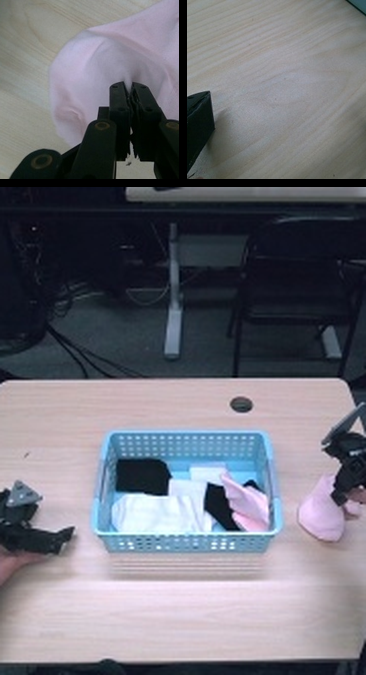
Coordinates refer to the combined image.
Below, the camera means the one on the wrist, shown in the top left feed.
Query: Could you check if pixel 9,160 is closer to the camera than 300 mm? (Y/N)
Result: Y
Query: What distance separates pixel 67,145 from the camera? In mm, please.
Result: 171 mm.
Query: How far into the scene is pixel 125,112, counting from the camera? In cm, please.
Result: Roughly 8 cm.
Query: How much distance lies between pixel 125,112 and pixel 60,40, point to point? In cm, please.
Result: About 10 cm, straight-line.
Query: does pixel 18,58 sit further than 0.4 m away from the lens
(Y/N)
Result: N
